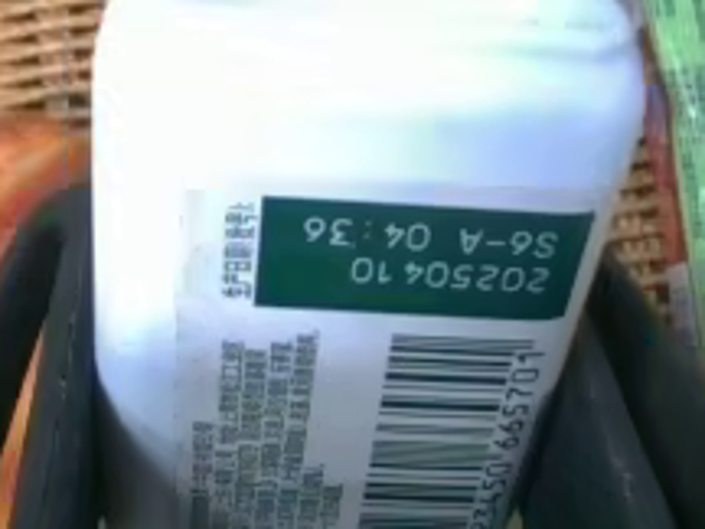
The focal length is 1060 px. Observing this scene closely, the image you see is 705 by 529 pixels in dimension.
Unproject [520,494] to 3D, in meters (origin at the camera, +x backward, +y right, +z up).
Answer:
(-0.120, 0.018, -0.025)

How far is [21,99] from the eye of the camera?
0.769 feet

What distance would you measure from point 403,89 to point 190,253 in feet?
0.078

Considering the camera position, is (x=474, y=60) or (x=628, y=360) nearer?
(x=474, y=60)

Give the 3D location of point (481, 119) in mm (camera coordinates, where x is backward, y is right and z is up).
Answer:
(-88, 10, 12)

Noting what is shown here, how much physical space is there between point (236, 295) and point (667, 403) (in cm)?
4.4

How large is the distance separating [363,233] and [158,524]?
44mm

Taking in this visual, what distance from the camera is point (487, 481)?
0.372 ft

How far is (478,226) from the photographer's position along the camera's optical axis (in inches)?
3.70

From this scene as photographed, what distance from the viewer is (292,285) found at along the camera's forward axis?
9.6cm

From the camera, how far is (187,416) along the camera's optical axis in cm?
10.5

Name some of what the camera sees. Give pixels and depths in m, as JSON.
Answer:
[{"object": "white carton", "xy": [360, 334], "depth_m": 0.100}]

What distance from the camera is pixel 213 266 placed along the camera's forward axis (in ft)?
0.311

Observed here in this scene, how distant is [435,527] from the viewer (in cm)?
11.7

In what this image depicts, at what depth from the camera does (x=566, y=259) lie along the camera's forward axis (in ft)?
0.319

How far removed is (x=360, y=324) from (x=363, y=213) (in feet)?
0.040
